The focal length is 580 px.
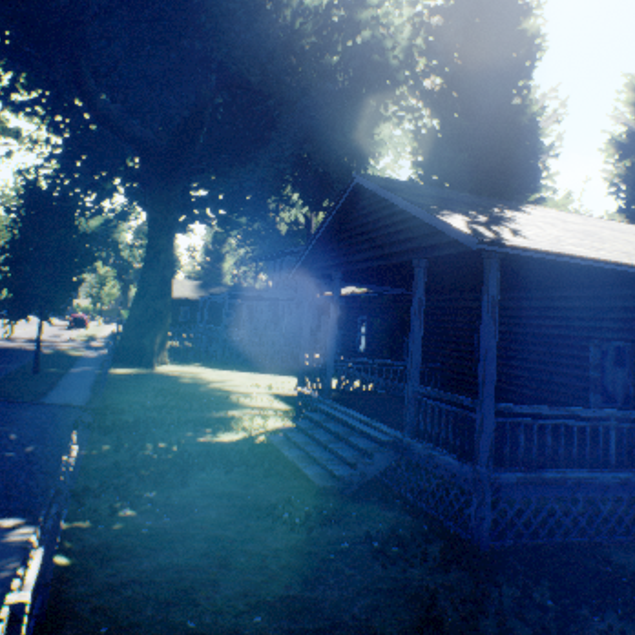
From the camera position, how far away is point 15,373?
2390 centimetres

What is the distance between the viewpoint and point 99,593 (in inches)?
277

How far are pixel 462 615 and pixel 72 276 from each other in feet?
69.7

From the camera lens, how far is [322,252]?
17643 mm

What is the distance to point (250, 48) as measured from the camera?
2942cm

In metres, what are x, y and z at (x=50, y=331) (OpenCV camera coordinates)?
(-25.19, 0.70, 58.05)

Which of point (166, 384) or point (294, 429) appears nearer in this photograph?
point (294, 429)

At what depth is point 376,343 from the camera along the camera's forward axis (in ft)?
84.3

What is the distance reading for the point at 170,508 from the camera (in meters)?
9.98

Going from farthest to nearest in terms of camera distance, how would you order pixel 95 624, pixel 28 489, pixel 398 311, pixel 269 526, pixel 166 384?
pixel 166 384 > pixel 398 311 > pixel 28 489 > pixel 269 526 > pixel 95 624

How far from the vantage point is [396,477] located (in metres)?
12.0

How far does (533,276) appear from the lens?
498 inches

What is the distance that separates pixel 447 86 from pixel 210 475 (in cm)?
1984

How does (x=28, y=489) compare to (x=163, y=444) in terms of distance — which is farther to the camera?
(x=163, y=444)

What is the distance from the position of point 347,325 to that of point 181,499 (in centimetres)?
1937

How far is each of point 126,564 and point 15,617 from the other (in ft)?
13.6

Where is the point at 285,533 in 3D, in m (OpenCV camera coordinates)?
(-0.43, 3.02, 9.27)

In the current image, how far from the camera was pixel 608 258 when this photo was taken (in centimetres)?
933

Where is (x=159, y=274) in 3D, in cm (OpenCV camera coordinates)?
(-856, -261, 3260)

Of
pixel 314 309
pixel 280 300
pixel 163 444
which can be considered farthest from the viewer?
pixel 280 300

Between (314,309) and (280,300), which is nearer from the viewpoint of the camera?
(314,309)

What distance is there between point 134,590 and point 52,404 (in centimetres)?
1202

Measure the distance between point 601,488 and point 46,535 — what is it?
328 inches
